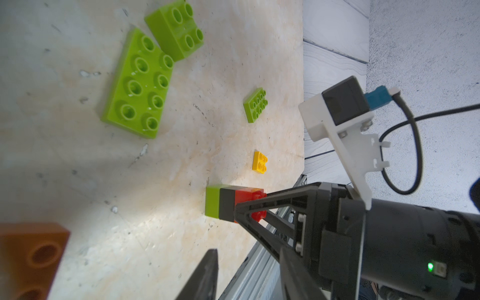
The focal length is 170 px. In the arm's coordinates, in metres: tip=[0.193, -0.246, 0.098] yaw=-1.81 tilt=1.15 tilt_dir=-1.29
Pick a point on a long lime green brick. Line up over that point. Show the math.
Long lime green brick: at (134, 108)
Spot straight below the gripper: (152, 226)
Error right in the picture ≈ -0.022 m
Error up in the picture ≈ 0.080 m
Picture right, in the arm's axes = (cos(yaw), sin(yaw)) = (cos(-1.81), sin(-1.81)) = (-0.237, -0.972)
Picture up, in the arm's axes = (-sin(yaw), cos(yaw)) = (0.972, -0.237)
Move = error right × picture right + error up × picture up = -0.022 × (-0.237, -0.972) + 0.080 × (0.972, -0.237) = (0.083, 0.002) m
Goal = tip + move = (0.193, -0.246) + (0.083, 0.002) = (0.276, -0.244) m
Length of the move = √(0.083² + 0.002²) = 0.083 m
Lined up already (within 0.02 m)? 0.083 ≥ 0.02, so no
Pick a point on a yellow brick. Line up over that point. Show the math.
Yellow brick: at (260, 159)
Spot straight below the gripper: (152, 226)
Error right in the picture ≈ 0.188 m
Error up in the picture ≈ 0.049 m
Picture right, in the arm's axes = (cos(yaw), sin(yaw)) = (cos(-1.81), sin(-1.81)) = (-0.237, -0.972)
Picture up, in the arm's axes = (-sin(yaw), cos(yaw)) = (0.972, -0.237)
Move = error right × picture right + error up × picture up = 0.188 × (-0.237, -0.972) + 0.049 × (0.972, -0.237) = (0.003, -0.194) m
Goal = tip + move = (0.193, -0.246) + (0.003, -0.194) = (0.196, -0.440) m
Length of the move = √(0.003² + (-0.194)²) = 0.194 m
Lined up already (within 0.02 m)? 0.194 ≥ 0.02, so no
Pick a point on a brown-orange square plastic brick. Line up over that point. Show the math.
Brown-orange square plastic brick: at (49, 235)
Spot straight below the gripper: (152, 226)
Error right in the picture ≈ -0.059 m
Error up in the picture ≈ 0.020 m (measured parallel to the ground, though from here the point appears below the landing spot)
Picture right, in the arm's axes = (cos(yaw), sin(yaw)) = (cos(-1.81), sin(-1.81)) = (-0.237, -0.972)
Picture up, in the arm's axes = (-sin(yaw), cos(yaw)) = (0.972, -0.237)
Move = error right × picture right + error up × picture up = -0.059 × (-0.237, -0.972) + 0.020 × (0.972, -0.237) = (0.033, 0.053) m
Goal = tip + move = (0.193, -0.246) + (0.033, 0.053) = (0.226, -0.193) m
Length of the move = √(0.033² + 0.053²) = 0.062 m
Lined up already (within 0.02 m)? 0.062 ≥ 0.02, so no
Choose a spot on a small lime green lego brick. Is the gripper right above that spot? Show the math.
Small lime green lego brick: at (255, 103)
Spot straight below the gripper: (152, 226)
Error right in the picture ≈ 0.159 m
Error up in the picture ≈ 0.132 m
Picture right, in the arm's axes = (cos(yaw), sin(yaw)) = (cos(-1.81), sin(-1.81)) = (-0.237, -0.972)
Picture up, in the arm's axes = (-sin(yaw), cos(yaw)) = (0.972, -0.237)
Move = error right × picture right + error up × picture up = 0.159 × (-0.237, -0.972) + 0.132 × (0.972, -0.237) = (0.091, -0.186) m
Goal = tip + move = (0.193, -0.246) + (0.091, -0.186) = (0.284, -0.432) m
Length of the move = √(0.091² + (-0.186)²) = 0.207 m
Lined up (within 0.02 m)? 0.207 ≥ 0.02, so no
